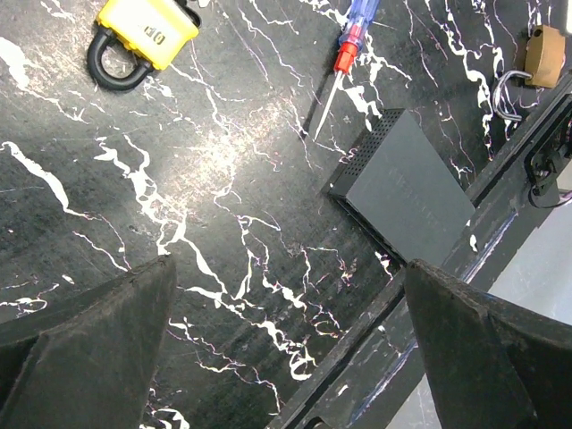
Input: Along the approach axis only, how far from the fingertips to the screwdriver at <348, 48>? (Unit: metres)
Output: 0.221 metres.
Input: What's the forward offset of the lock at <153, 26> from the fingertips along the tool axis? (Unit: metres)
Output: 0.146 metres.
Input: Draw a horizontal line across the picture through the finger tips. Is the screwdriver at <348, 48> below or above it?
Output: Above.
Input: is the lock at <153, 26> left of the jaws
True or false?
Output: True.
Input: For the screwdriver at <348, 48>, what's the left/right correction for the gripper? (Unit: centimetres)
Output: 4.5 centimetres right.
